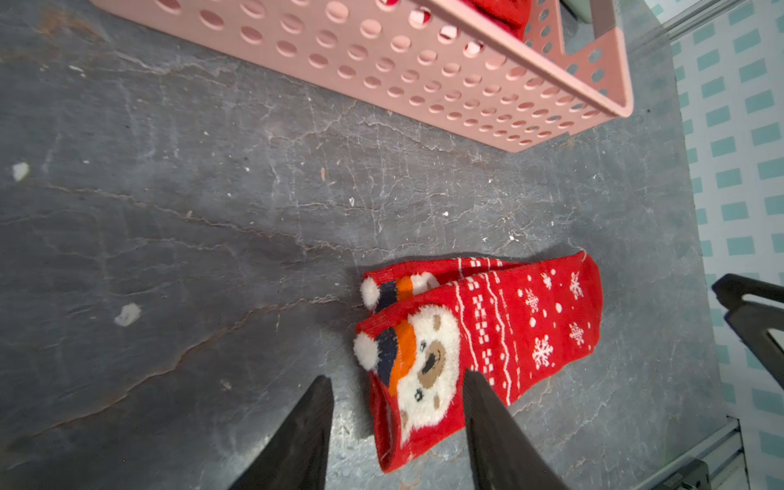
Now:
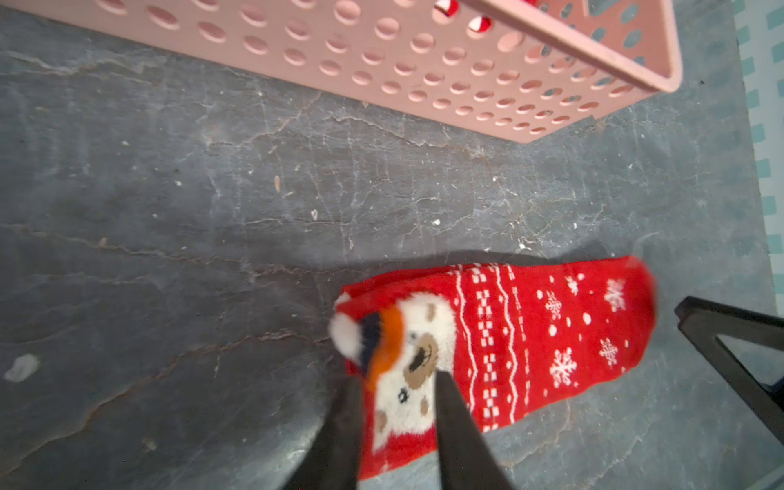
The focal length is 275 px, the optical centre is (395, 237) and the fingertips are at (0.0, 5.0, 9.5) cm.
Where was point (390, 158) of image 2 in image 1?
[409, 158]
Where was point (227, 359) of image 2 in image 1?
[285, 317]
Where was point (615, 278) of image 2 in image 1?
[575, 271]
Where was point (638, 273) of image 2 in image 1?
[588, 266]
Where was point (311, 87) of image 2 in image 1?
[350, 96]
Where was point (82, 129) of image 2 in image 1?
[173, 119]
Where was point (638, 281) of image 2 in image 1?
[589, 272]
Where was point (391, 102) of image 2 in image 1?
[413, 112]
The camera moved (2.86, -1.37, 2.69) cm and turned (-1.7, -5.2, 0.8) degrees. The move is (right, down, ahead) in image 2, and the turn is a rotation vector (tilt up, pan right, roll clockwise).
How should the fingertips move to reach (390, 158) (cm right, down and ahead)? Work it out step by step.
In image 1: (409, 158)
Lens distortion: small
With the camera's turn undone = (409, 158) rotated by (1.7, 5.2, -0.8) degrees = (433, 148)
Parallax in x = 433 - 390 = 43 px
Pixels from centre = 433 - 395 = 38 px
Depth = (focal length * move right - pixels from centre * move ahead) / parallax = (275 * 2.86 - 38 * 2.69) / 43 = (786.5 - 102.22) / 43 = 684.28 / 43 = 15.9 cm
Right of the camera: about -0.3 cm
Down from the camera: about -4.3 cm
Offset = (right, down, depth) - fingertips = (-0.3, -4.3, 15.9) - (0.0, 5.0, 9.5) = (-0.3, -9.3, 6.4) cm
Between the fingers? no
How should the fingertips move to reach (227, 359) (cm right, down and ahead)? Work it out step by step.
In image 1: (285, 317)
Lens distortion: small
With the camera's turn undone = (285, 317) rotated by (1.7, 5.2, -0.8) degrees = (315, 307)
Parallax in x = 315 - 227 = 88 px
Pixels from centre = 315 - 395 = -80 px
Depth = (focal length * move right - pixels from centre * move ahead) / parallax = (275 * 2.86 - (-80) * 2.69) / 88 = (786.5 - (-215.2)) / 88 = 1001.7 / 88 = 11.4 cm
Right of the camera: about -7.0 cm
Down from the camera: about 4.7 cm
Offset = (right, down, depth) - fingertips = (-7.0, 4.7, 11.4) - (0.0, 5.0, 9.5) = (-7.0, -0.3, 1.9) cm
Between the fingers? no
